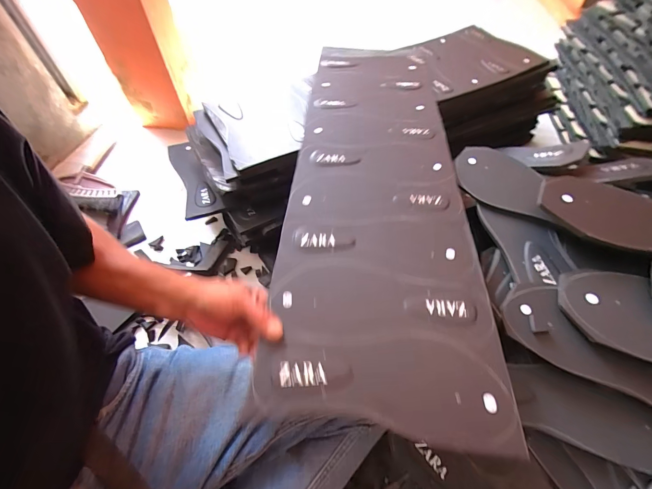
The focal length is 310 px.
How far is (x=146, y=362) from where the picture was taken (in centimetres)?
42.8

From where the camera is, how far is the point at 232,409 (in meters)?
0.384

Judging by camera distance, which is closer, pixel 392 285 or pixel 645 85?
pixel 392 285

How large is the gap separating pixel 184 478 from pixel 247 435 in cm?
7.6

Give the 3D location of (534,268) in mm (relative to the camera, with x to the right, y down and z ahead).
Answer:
(291, 33, 432)

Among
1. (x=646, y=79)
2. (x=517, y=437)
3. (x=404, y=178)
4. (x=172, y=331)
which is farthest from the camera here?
(x=646, y=79)

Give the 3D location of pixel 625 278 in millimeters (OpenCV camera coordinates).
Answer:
(362, 42, 375)

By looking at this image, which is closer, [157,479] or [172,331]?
[157,479]

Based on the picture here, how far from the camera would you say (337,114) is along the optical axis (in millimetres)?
603

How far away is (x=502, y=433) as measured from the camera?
0.910 feet

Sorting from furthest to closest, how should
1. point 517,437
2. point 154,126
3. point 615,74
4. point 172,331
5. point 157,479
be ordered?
point 154,126 > point 615,74 > point 172,331 > point 157,479 > point 517,437

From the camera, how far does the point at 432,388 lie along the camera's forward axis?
11.95 inches

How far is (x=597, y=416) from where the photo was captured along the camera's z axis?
352 mm

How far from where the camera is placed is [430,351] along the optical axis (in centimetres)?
32.8

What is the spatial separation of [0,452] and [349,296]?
1.143 ft

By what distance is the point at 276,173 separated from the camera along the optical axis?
0.569 m

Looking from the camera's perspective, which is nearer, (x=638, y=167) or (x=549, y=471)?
(x=549, y=471)

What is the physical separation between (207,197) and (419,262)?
44.1 centimetres

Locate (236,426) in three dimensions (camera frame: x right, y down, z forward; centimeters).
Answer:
(-10.6, 21.8, 37.0)

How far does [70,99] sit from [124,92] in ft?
0.575

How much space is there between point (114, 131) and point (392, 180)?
0.987 meters

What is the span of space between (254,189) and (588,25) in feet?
3.370

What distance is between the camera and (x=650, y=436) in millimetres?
332
